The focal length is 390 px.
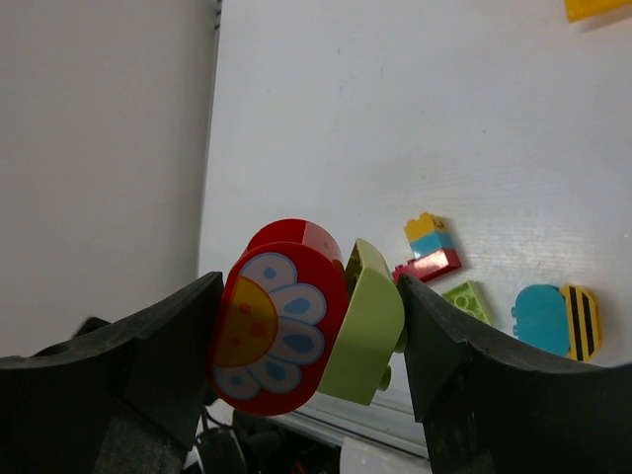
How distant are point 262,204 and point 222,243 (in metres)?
0.112

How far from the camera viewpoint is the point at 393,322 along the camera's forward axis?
0.119 m

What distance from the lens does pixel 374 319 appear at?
11.9 centimetres

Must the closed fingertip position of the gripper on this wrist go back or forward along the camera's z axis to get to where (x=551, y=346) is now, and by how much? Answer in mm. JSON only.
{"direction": "forward", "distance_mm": 162}

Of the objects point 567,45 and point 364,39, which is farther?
point 364,39

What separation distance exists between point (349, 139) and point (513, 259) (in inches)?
9.95

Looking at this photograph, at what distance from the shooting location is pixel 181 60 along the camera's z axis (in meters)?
0.742

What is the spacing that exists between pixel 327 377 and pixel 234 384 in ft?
0.098

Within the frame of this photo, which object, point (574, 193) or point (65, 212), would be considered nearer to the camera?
point (574, 193)

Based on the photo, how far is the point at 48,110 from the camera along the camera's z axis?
1.905 feet

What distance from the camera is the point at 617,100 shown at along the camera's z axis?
0.326 m

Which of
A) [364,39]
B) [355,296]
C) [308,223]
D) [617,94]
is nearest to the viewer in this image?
[355,296]

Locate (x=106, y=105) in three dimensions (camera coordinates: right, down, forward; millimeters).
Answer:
(-365, -215, 641)

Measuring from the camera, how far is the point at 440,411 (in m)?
0.098

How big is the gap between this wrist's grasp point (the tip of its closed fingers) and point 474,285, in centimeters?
27.1

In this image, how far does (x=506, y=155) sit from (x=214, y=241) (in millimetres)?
483

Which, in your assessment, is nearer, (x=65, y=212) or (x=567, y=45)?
(x=567, y=45)

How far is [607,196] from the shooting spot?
32.3 centimetres

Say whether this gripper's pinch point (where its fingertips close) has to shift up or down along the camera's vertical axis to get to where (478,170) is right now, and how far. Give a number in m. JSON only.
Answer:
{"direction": "up", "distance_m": 0.084}

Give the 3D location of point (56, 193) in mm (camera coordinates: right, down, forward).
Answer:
(-408, -63, 584)

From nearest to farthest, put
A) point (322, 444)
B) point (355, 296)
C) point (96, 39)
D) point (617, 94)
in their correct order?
point (355, 296)
point (617, 94)
point (322, 444)
point (96, 39)

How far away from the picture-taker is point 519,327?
1.077 ft

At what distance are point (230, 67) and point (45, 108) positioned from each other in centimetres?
30.1

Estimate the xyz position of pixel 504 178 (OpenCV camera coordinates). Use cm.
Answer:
(17.6, -5.5, 37.8)

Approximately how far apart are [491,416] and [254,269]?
74mm

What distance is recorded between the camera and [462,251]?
397mm

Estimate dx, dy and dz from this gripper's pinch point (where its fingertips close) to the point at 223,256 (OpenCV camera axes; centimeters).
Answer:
(-16.5, 1.8, 50.7)
